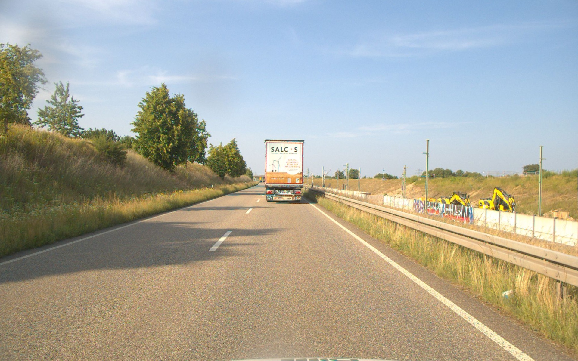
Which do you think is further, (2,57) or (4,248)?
(2,57)

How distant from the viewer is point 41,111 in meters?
72.4

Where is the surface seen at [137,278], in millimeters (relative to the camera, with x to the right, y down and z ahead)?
(-2435, 1500, 7553)

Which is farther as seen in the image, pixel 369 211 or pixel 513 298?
pixel 369 211

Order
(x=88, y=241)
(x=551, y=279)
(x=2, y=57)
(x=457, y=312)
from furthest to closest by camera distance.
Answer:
(x=2, y=57)
(x=88, y=241)
(x=457, y=312)
(x=551, y=279)

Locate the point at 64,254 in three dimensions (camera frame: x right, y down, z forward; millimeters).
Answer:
(-4827, 1555, 10225)

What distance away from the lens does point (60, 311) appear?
18.9 feet

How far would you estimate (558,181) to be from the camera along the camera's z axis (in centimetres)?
7713

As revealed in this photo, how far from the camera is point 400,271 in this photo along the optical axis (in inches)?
332

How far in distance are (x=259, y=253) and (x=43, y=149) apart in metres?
19.0

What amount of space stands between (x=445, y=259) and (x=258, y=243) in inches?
194

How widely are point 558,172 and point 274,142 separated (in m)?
65.3

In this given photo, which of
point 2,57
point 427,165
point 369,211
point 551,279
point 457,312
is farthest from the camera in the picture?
point 427,165

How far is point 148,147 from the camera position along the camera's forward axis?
46.3 metres

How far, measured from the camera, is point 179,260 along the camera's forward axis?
9.39 m

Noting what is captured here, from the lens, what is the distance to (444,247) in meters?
9.20

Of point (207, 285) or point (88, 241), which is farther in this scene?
point (88, 241)

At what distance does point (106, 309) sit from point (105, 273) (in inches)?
97.5

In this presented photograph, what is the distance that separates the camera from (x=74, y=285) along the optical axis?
718cm

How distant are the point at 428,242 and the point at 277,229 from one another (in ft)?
22.6

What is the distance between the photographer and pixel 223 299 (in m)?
6.31

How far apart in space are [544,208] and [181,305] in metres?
74.1

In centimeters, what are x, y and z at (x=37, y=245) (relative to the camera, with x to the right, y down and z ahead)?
(-578, 146, 1098)
